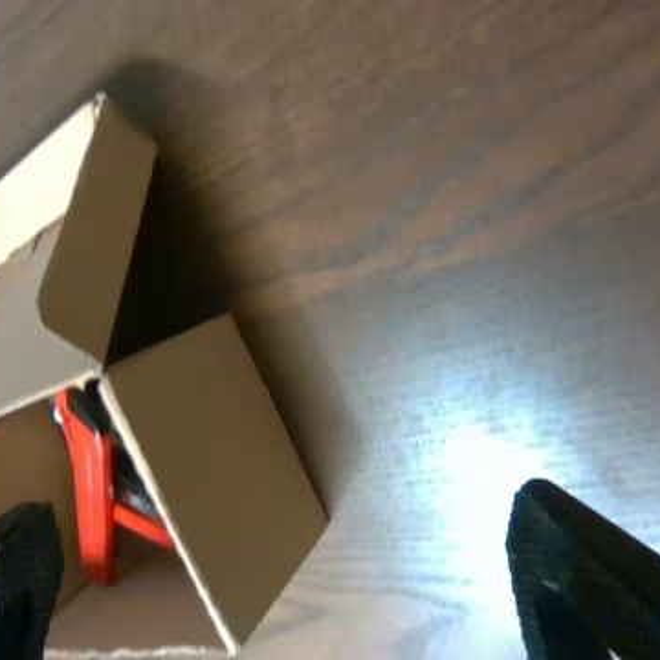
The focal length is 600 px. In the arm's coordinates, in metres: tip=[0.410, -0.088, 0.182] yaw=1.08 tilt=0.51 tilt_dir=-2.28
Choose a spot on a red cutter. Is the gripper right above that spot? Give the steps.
Red cutter: at (105, 512)
Spot straight below the gripper: (483, 283)
Offset right in the picture ≈ -0.187 m
Offset up in the picture ≈ -0.152 m
Picture right, in the arm's axes = (cos(yaw), sin(yaw)) = (cos(1.08), sin(1.08)) = (0.471, 0.882)
Picture up, in the arm's axes = (-sin(yaw), cos(yaw)) = (-0.882, 0.471)
Move = offset right × picture right + offset up × picture up = -0.187 × (0.471, 0.882) + (-0.152) × (-0.882, 0.471) = (0.046, -0.237) m
Goal = tip + move = (0.410, -0.088) + (0.046, -0.237) = (0.456, -0.325) m
Length of the move = √(0.046² + (-0.237)²) = 0.241 m
Lined up (within 0.02 m)? 0.241 ≥ 0.02, so no
